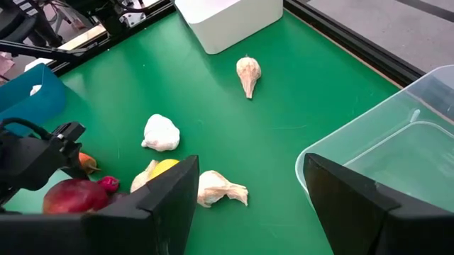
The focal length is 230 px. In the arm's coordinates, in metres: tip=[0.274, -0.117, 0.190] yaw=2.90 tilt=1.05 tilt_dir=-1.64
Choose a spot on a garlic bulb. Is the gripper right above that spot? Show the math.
Garlic bulb: pixel (248, 69)
Spot straight below the gripper: (285, 244)
Gap right in the picture ≈ -0.016 m
Gap up in the picture ≈ 0.254 m
Picture right, in the arm's axes = (cos(yaw), sin(yaw)) = (cos(2.90), sin(2.90)) = (-0.971, 0.239)
Picture up, in the arm's axes = (-sin(yaw), cos(yaw)) = (-0.239, -0.971)
Move = gap right * picture right + gap up * picture up = -0.016 * (-0.971, 0.239) + 0.254 * (-0.239, -0.971) = (-0.045, -0.250) m
Target = tip + move = (0.274, -0.117) + (-0.045, -0.250) = (0.229, -0.367) m
Distance to move = sqrt((-0.045)^2 + (-0.250)^2) = 0.254 m
Lined up (within 0.02 m)? 0.254 >= 0.02, so no
